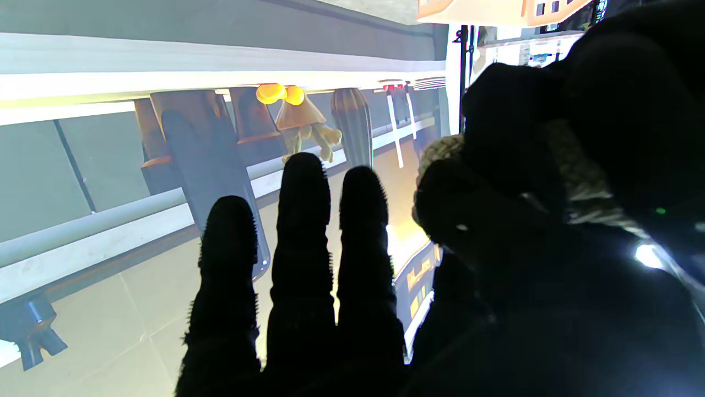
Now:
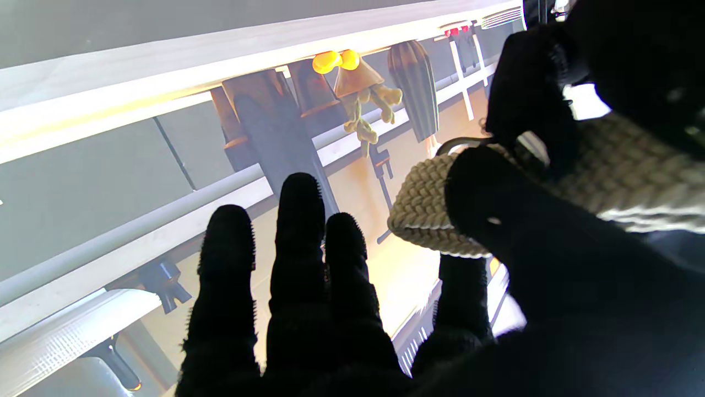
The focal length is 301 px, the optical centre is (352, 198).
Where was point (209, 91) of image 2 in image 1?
[133, 102]
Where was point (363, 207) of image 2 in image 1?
hidden
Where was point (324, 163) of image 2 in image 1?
[257, 194]
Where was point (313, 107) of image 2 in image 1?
[252, 136]
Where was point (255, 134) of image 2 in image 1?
[182, 155]
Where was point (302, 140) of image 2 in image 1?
[235, 168]
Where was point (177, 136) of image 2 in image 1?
[81, 147]
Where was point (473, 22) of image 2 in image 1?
[407, 82]
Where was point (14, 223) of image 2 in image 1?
out of view
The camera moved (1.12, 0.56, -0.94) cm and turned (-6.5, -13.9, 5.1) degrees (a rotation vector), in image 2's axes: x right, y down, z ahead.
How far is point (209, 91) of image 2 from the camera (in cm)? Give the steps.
Match in image 1: (133, 102)
Lens distortion: small
With the camera's turn undone = (133, 102) rotated by (6.5, 13.9, -5.1) degrees = (216, 94)
Shift in x = 216 - 209 = 7 px, too small to triangulate
Estimated depth: about 34.5 cm
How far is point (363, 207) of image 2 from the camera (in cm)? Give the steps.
Match in image 1: hidden, so can't triangulate
Estimated depth: about 50.7 cm
